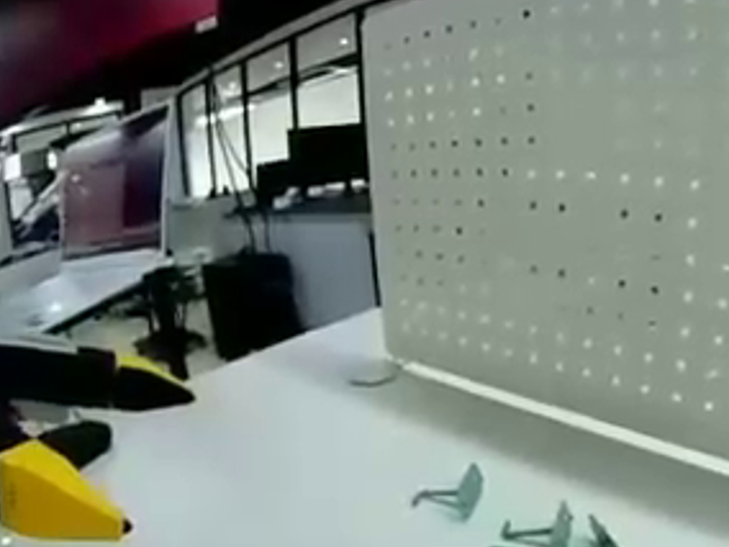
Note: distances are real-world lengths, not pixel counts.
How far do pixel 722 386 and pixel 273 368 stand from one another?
0.47 metres

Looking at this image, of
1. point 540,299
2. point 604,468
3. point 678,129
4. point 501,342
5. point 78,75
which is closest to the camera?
point 678,129

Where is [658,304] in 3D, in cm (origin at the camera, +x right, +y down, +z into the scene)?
(20.2, 1.5, 33.7)

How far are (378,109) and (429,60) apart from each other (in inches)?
3.15

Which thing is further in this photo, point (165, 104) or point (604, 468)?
point (165, 104)

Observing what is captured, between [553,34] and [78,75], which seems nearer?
[553,34]

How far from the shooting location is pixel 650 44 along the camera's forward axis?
304 millimetres

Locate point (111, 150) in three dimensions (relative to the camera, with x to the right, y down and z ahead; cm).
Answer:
(-43.3, -22.5, 84.1)

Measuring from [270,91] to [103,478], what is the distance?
523.6 centimetres

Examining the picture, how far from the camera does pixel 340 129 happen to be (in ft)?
9.91

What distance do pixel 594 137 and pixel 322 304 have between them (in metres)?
2.29

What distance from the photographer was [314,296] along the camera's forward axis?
2627 millimetres

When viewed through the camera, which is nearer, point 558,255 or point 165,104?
point 558,255

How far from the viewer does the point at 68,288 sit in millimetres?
777

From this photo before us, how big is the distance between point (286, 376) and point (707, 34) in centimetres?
51.3

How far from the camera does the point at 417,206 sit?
50.4 centimetres

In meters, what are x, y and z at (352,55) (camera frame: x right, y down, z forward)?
(-0.179, -1.970, 4.619)

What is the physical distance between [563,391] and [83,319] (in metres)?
0.58

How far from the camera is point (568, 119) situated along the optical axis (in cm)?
36.6

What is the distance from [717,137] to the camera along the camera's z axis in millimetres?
283

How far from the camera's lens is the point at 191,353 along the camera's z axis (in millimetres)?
3158

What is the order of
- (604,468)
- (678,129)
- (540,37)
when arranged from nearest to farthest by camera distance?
(678,129), (604,468), (540,37)

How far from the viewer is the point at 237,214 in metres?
3.02
